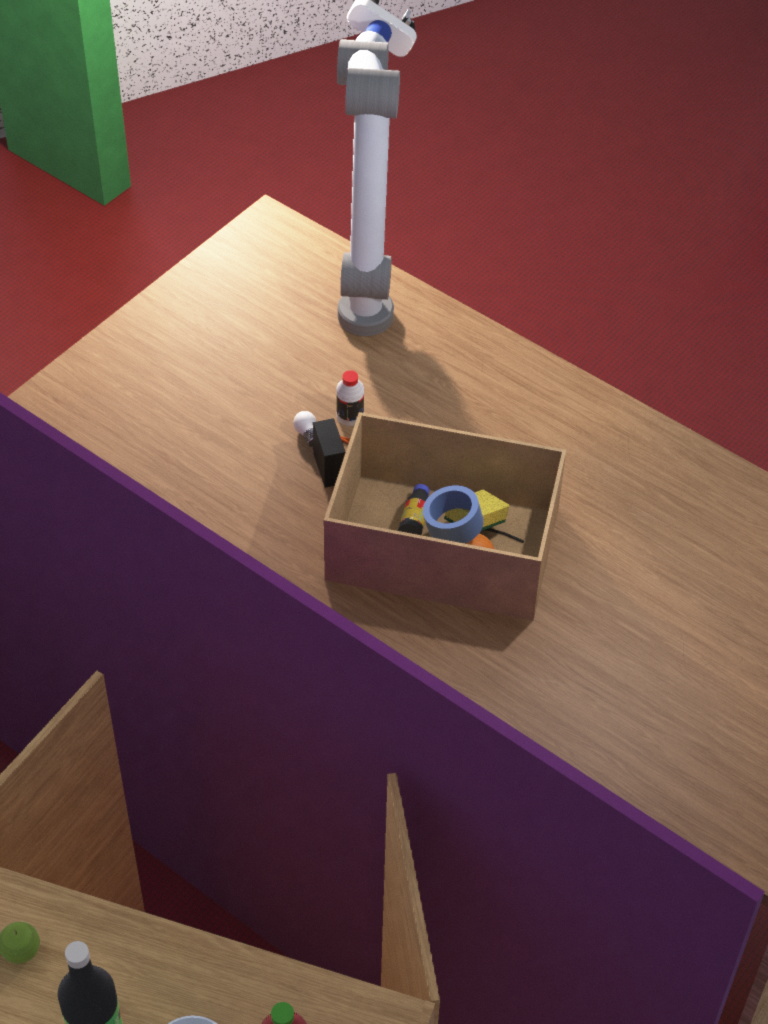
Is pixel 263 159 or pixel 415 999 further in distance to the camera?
pixel 263 159

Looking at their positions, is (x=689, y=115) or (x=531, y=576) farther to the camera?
(x=689, y=115)

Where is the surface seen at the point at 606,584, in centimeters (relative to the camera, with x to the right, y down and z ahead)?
(39.9, 13.0, 336.5)

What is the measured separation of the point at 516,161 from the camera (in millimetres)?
5432

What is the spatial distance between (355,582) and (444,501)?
0.21 m

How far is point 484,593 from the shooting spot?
3283mm

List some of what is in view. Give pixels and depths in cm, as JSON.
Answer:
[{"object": "bottle", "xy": [349, 398], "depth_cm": 354.1}]

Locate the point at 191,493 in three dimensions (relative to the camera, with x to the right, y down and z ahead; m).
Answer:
(-0.358, -0.034, 3.486)

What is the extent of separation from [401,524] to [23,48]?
7.644 feet

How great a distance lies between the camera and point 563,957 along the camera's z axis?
9.874ft

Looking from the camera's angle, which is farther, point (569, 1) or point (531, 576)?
point (569, 1)

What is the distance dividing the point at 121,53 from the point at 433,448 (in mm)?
2520

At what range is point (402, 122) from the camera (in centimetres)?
553.8

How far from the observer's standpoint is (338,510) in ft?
10.91

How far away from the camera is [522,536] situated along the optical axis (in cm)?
342.9

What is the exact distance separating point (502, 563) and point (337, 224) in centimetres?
225.0

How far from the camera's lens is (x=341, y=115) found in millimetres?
5554

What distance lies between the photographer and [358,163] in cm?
353.3
